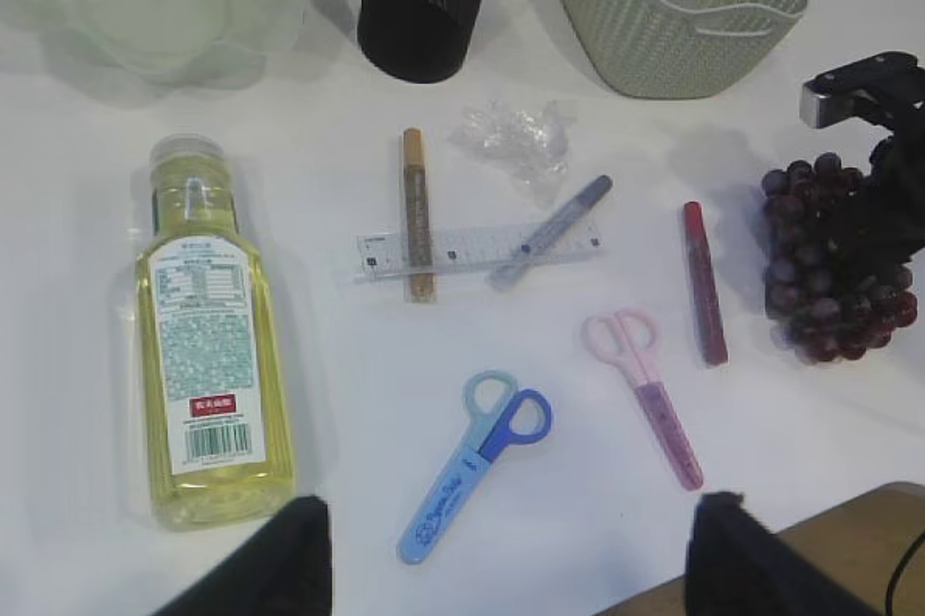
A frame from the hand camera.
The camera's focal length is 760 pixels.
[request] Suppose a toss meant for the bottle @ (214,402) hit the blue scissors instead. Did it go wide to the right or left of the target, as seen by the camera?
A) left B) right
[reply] B
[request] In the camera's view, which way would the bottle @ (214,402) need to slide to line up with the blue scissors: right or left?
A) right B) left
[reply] A
